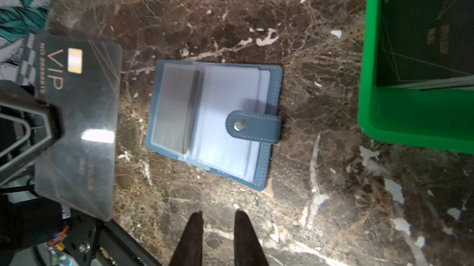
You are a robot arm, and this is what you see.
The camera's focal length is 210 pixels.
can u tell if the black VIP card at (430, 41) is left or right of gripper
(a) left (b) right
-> (b)
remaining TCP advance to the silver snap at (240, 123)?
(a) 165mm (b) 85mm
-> (b)
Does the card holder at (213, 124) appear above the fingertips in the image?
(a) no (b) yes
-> (b)
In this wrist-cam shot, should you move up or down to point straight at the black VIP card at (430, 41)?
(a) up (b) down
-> (a)
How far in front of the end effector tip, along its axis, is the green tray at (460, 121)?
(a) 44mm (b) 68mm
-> (a)
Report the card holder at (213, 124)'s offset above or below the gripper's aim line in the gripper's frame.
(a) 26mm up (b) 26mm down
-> (b)
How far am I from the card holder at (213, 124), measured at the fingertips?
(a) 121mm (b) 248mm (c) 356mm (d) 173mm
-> (a)
